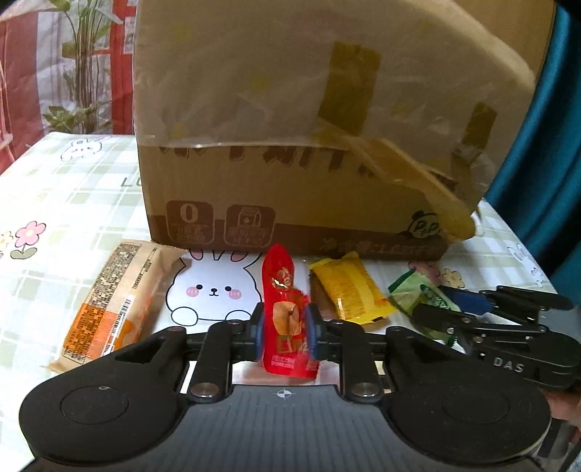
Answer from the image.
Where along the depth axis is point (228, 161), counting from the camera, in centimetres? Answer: approx. 16.2cm
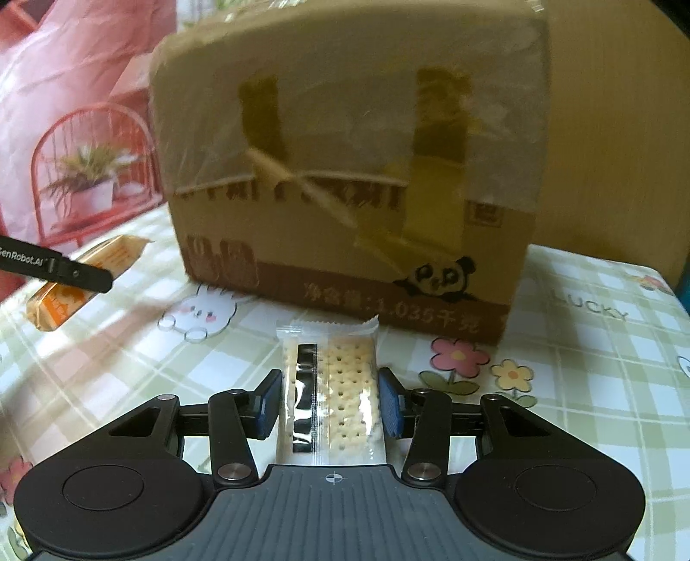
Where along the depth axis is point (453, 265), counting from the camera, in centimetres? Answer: approx. 19.2cm
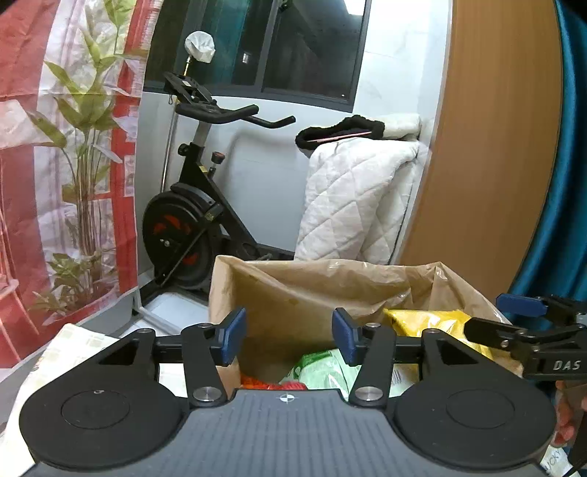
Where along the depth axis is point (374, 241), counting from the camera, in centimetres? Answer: approx. 73.8cm
